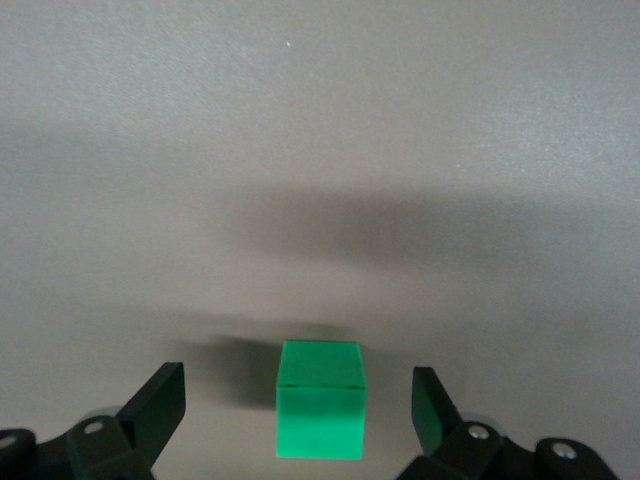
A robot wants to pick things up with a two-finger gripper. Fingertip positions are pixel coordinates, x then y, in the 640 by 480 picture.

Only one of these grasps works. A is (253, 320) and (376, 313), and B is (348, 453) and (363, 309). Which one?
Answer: B

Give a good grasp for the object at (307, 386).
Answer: [[258, 380], [383, 386]]

